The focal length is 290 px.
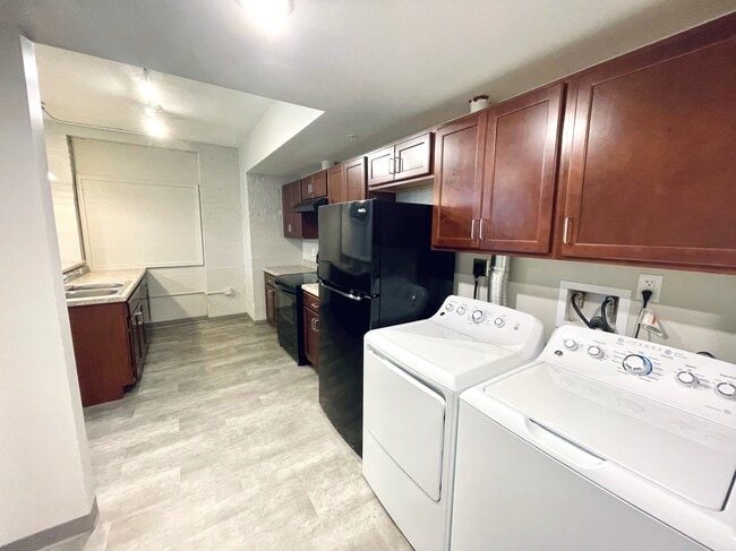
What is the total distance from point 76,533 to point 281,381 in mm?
1580

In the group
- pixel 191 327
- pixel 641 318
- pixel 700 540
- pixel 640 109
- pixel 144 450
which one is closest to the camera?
pixel 700 540

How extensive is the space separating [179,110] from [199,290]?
258cm

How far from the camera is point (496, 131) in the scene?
1.38 m

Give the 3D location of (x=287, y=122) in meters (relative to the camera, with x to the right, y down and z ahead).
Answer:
(-0.71, -1.34, 2.55)

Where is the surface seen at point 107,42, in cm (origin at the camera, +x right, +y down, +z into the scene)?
(-114, -102, 127)

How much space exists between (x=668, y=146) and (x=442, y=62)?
980mm

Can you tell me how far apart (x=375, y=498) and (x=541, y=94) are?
2.17m

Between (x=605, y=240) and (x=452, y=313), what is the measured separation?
826mm

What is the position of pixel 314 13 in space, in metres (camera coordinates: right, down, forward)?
(-0.20, -0.99, 1.10)

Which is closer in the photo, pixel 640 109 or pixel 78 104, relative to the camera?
pixel 640 109

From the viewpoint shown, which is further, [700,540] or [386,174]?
[386,174]

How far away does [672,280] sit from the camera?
116 cm

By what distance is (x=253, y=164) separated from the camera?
3719mm

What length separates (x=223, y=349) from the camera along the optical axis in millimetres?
3619

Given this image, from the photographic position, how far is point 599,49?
1.24 metres

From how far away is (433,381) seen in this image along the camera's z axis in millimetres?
1167

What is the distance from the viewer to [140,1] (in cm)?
104

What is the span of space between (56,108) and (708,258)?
5021 millimetres

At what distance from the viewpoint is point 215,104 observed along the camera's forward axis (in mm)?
2820

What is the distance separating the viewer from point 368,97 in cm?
177

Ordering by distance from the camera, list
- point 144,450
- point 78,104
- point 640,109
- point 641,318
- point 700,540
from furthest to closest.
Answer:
point 78,104, point 144,450, point 641,318, point 640,109, point 700,540

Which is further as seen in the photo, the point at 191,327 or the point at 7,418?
the point at 191,327
